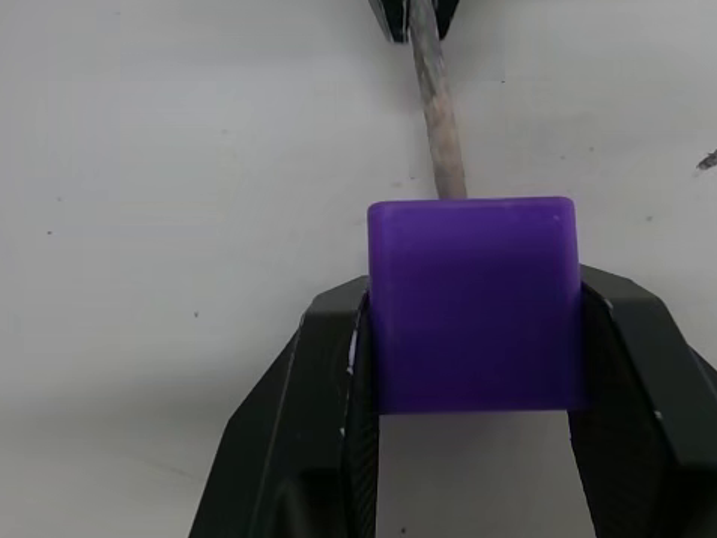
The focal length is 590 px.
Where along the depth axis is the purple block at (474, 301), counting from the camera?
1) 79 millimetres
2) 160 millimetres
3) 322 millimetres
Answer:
1) 79 millimetres
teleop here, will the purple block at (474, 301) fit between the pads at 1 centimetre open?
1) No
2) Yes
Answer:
1) No
